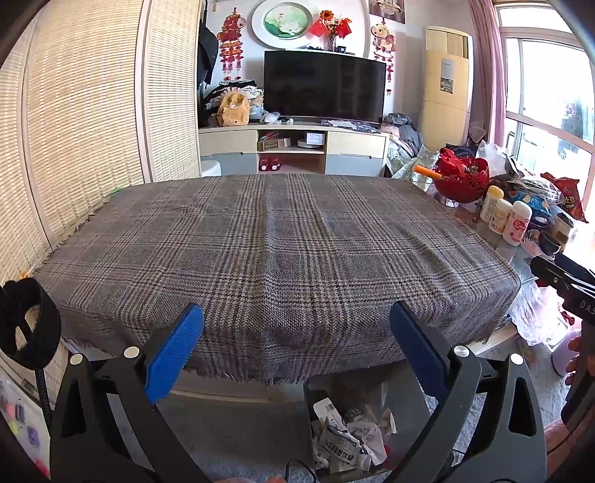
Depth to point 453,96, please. 1.32 meters
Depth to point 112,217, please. 0.43 meters
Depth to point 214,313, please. 0.23 meters
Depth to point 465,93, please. 1.24 meters
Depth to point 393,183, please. 0.65 meters
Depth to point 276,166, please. 1.72 meters
